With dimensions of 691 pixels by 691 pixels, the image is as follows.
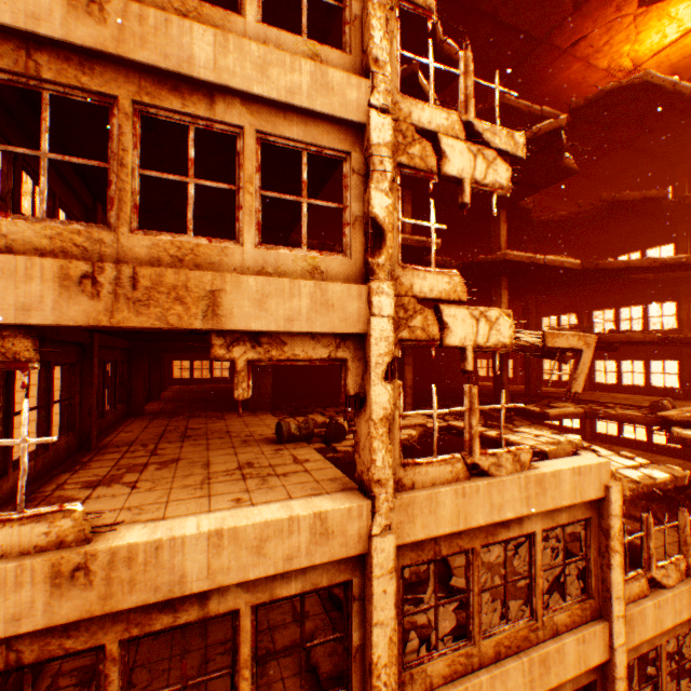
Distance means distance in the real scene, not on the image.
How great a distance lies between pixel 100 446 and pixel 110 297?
606 centimetres

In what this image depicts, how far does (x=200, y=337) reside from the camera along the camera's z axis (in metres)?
10.0

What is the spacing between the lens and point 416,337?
17.5ft

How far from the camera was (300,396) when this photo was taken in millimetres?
18312

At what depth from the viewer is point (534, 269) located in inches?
561

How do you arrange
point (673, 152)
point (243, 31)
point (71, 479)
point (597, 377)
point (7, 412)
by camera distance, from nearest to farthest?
point (243, 31) < point (7, 412) < point (71, 479) < point (673, 152) < point (597, 377)

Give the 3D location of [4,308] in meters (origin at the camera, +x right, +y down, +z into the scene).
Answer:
(-3.34, -0.36, 3.38)

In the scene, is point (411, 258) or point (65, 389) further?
point (411, 258)

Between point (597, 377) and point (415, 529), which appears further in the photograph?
point (597, 377)

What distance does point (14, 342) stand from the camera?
351 centimetres

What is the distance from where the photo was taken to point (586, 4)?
12.4 metres

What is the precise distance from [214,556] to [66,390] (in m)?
5.95

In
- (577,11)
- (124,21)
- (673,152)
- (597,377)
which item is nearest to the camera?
(124,21)

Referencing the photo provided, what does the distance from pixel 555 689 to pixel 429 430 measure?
19.9 ft

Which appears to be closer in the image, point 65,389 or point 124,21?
point 124,21

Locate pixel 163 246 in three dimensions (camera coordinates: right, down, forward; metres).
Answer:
(-2.12, -1.15, 4.04)

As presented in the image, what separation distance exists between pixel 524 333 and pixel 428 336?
27.9 feet

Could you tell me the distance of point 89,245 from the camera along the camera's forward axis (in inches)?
148

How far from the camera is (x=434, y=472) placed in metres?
5.35

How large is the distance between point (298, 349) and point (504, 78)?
18.1 m

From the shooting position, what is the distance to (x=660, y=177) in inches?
714

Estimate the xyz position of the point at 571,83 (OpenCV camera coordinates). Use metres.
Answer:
(10.42, -12.07, 15.92)

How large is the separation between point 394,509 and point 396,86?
6360 millimetres
